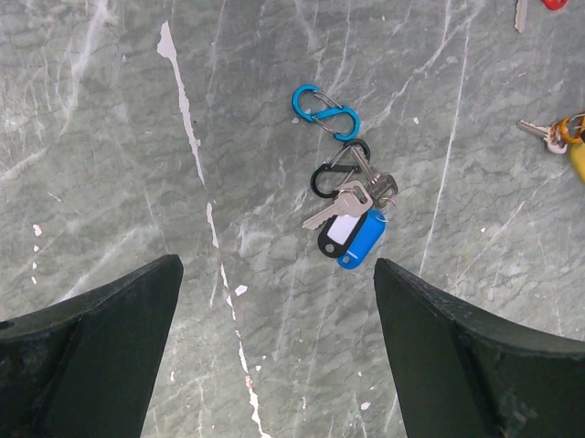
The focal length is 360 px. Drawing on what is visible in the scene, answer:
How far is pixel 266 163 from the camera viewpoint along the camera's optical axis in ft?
0.794

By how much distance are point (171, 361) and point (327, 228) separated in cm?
14.0

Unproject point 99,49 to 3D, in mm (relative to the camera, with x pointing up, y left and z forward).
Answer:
(101, 114, 209)

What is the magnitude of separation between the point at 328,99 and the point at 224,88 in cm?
7.1

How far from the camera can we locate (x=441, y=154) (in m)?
0.275

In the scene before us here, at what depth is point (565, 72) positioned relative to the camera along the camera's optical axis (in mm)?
296

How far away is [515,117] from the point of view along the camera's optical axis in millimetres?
289

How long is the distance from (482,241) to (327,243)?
0.141 metres

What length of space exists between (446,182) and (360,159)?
0.262 feet

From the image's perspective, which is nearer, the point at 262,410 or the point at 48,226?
the point at 48,226

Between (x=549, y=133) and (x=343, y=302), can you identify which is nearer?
(x=343, y=302)

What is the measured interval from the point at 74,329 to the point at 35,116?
0.592 ft

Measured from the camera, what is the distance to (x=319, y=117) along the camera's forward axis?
0.241m

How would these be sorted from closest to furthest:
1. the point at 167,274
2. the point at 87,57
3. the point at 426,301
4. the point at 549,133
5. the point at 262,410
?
the point at 426,301 → the point at 167,274 → the point at 87,57 → the point at 262,410 → the point at 549,133

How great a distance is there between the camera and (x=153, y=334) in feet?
0.400

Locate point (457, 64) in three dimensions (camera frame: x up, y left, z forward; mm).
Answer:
(120, -126, 270)

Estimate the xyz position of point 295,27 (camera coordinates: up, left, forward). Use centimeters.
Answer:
(12.9, -0.3, 23.6)

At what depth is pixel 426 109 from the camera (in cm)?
26.8

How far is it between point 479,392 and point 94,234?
0.220 metres

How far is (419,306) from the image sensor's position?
100mm

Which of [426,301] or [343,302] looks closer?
[426,301]

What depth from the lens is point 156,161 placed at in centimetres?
22.4

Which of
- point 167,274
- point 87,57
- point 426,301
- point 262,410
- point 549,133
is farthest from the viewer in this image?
point 549,133
